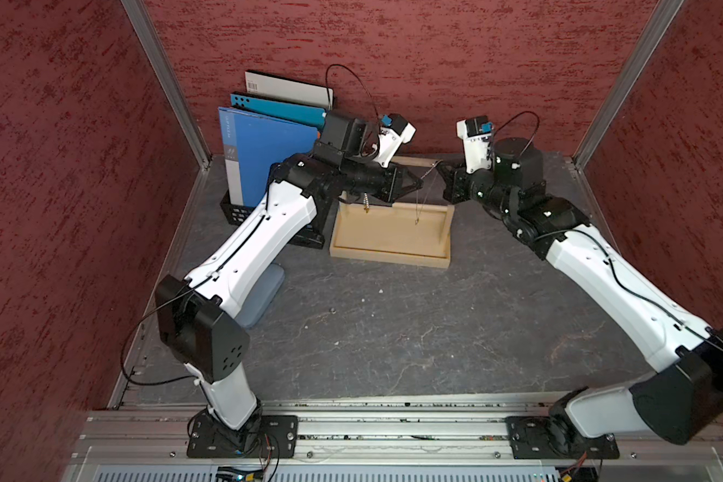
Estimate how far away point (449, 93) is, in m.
1.092
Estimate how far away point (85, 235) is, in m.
0.760
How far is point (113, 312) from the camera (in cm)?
84.8
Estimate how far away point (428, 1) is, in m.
0.890
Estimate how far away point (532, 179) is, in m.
0.565
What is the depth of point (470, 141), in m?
0.667
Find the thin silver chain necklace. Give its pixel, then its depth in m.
(418, 208), 0.934 m
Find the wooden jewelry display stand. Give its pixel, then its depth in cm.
(418, 234), 104.5 cm
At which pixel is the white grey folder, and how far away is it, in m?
(272, 87), 1.008 m
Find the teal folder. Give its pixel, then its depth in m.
(313, 116), 0.934 m
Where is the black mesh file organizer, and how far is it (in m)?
(310, 236), 1.025 m
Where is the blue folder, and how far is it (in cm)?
(249, 139), 90.1 cm
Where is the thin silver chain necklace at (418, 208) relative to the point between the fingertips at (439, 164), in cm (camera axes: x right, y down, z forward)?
-2.2, 9.0, 16.9
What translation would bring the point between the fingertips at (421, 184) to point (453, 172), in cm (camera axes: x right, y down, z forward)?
4.5, -1.7, -8.2
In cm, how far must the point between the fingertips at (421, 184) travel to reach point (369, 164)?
12.8
